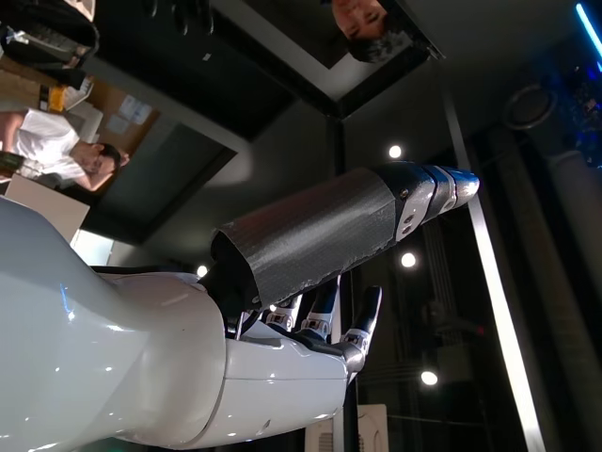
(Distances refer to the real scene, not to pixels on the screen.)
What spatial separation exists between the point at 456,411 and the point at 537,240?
147.2 cm

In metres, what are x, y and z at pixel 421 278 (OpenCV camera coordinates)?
(1.082, 0.453, 3.374)

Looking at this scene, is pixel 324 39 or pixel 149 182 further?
pixel 149 182

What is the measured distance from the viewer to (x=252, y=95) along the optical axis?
11.312 feet

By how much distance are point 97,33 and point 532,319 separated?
319.2 centimetres

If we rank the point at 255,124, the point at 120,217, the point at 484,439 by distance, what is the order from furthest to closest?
1. the point at 120,217
2. the point at 255,124
3. the point at 484,439

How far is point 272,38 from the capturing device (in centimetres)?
281.2

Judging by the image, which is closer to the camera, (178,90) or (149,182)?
(178,90)

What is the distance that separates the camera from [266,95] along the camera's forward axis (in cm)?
344.0

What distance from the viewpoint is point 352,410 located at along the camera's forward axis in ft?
2.03

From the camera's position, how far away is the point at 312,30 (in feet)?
10.06

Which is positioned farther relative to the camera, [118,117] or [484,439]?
[118,117]

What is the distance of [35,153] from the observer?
1902mm

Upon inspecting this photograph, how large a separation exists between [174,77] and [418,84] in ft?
7.13

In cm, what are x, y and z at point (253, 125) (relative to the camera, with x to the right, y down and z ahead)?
(-50.3, -103.5, 371.5)

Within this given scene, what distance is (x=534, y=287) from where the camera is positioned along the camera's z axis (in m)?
2.75

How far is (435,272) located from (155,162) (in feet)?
11.17

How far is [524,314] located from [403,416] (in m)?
1.33

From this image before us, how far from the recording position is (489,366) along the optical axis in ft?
8.98

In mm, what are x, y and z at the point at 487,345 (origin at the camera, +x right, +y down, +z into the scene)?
(1394, 881, 2776)

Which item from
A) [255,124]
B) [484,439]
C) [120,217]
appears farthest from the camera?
[120,217]

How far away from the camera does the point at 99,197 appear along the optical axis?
196.01 inches

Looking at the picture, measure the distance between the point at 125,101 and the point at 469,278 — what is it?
12.767ft
